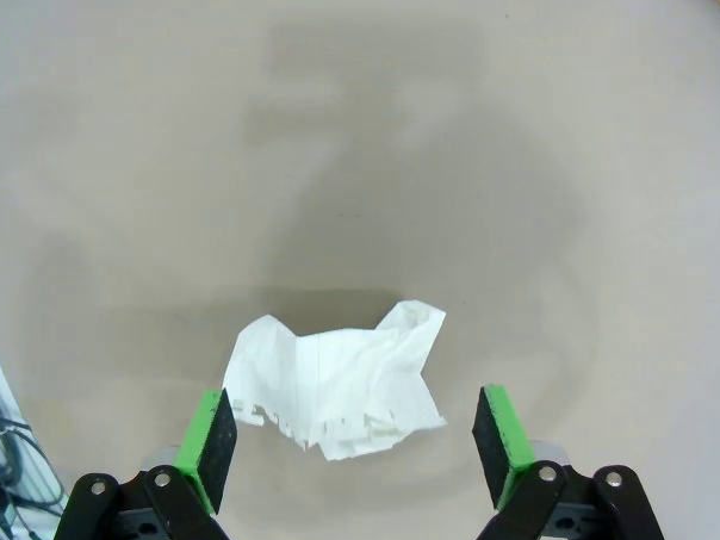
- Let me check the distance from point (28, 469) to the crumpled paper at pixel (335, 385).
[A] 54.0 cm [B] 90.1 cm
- [A] 54.0 cm
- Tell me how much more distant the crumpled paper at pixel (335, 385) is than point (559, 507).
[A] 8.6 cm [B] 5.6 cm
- [B] 5.6 cm
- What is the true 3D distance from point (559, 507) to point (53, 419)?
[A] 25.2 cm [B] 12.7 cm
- [A] 25.2 cm
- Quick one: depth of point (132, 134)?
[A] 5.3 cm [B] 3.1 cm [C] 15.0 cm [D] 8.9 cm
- [C] 15.0 cm
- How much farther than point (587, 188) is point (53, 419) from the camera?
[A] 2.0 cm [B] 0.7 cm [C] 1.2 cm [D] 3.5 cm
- [D] 3.5 cm
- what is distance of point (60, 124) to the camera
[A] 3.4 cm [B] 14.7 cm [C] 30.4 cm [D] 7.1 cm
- [B] 14.7 cm
